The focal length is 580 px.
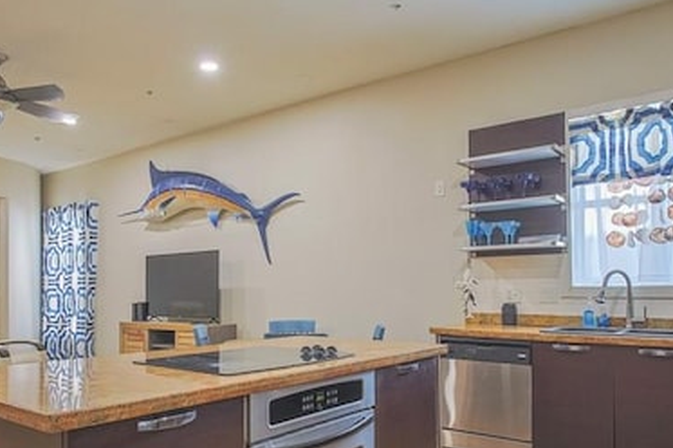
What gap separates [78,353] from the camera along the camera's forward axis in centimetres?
737

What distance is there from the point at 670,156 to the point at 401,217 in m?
1.87

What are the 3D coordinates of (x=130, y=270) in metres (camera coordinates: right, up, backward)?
(-2.60, -0.58, -7.13)

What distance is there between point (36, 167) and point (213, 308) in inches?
162

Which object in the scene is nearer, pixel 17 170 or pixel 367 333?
pixel 367 333

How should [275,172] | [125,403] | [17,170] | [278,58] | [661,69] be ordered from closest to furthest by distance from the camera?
[125,403] < [661,69] < [278,58] < [275,172] < [17,170]

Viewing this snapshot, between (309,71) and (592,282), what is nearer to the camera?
(592,282)

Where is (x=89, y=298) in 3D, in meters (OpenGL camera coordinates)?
(-3.31, -1.00, -7.46)

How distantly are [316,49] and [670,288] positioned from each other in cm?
285

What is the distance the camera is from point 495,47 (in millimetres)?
4557

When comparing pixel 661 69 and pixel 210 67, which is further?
pixel 210 67

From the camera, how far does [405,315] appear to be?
4803mm

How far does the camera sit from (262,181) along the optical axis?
590 cm

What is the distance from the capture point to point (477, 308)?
175 inches

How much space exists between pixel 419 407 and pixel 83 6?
10.3 feet

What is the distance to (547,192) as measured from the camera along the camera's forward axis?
4.25 meters

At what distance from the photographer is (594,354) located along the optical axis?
3.39m

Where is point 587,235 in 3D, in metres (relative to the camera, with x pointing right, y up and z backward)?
(1.68, -0.10, -4.15)

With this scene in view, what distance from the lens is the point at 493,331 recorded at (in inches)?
148

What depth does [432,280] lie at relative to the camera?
4683 millimetres

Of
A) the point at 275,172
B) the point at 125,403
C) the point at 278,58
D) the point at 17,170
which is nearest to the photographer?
the point at 125,403

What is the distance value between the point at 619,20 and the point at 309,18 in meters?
2.01

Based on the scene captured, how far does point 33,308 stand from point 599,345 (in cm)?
744
